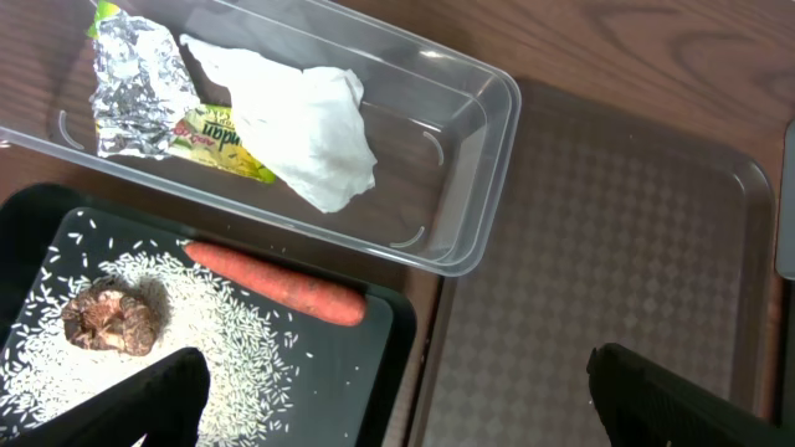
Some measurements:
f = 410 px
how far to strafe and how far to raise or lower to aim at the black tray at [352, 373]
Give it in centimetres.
Left 3.6 cm; down 16.4 cm.
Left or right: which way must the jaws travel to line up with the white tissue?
Left.
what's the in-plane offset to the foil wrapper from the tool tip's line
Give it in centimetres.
Left 18.0 cm; up 2.8 cm.
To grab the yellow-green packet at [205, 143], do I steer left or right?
Left.
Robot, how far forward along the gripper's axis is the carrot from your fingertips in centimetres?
Approx. 16.2 cm.
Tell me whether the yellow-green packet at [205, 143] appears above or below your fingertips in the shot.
Above.
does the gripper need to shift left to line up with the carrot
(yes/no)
Yes.
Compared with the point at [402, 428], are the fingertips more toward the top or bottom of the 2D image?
Top.
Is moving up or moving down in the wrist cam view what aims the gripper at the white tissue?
Up.
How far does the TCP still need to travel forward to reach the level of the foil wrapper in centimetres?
Approx. 22.0 cm.
